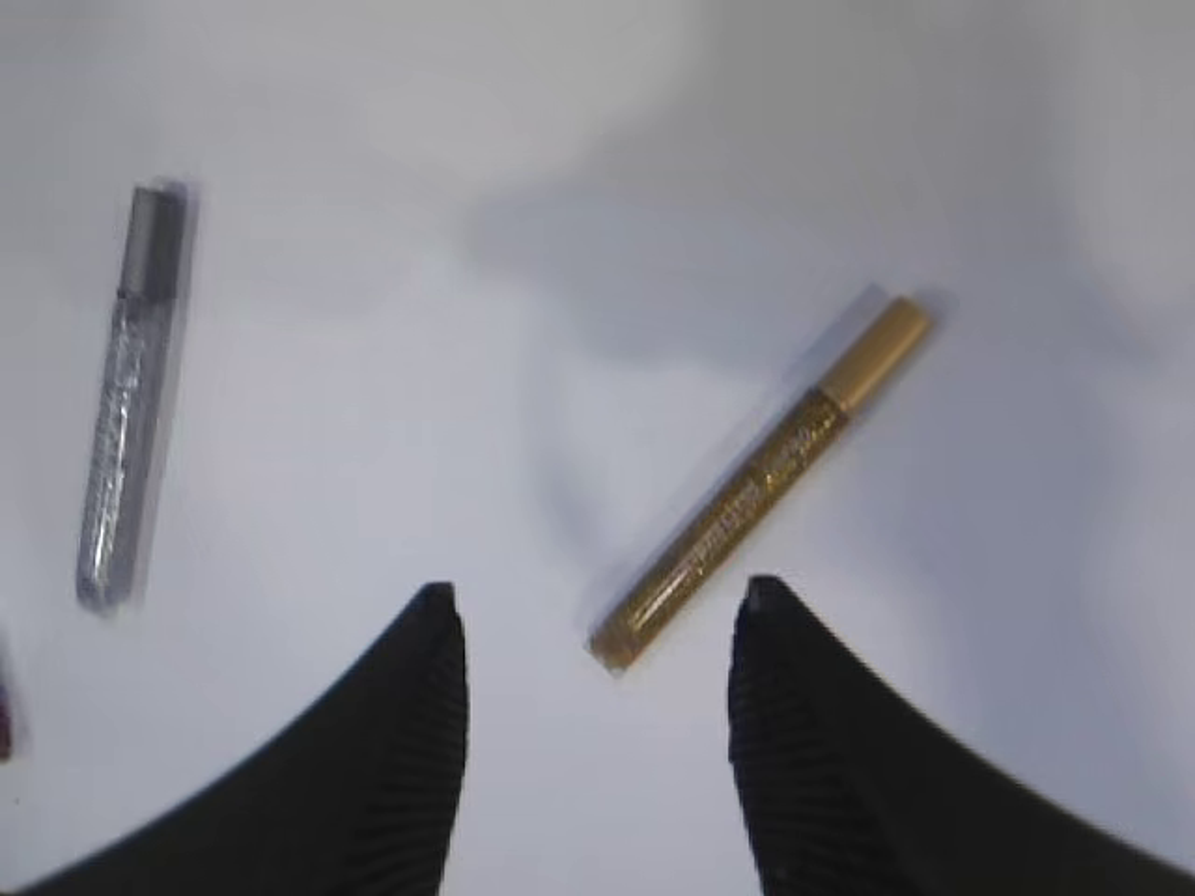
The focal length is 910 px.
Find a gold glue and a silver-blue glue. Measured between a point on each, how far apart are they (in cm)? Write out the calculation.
Gold glue: at (764, 484), depth ≈ 24.8 cm
Silver-blue glue: at (126, 396), depth ≈ 27.9 cm
Offset across the image ≈ 19.0 cm
Depth offset = 27.9 - 24.8 = 3.1 cm
Total distance = sqrt(offset across the image^2 + depth offset^2) = sqrt(19.0^2 + 3.1^2) = 19.3 cm
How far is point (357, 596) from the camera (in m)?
0.282
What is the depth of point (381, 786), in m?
0.079
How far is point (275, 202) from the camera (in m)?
0.276
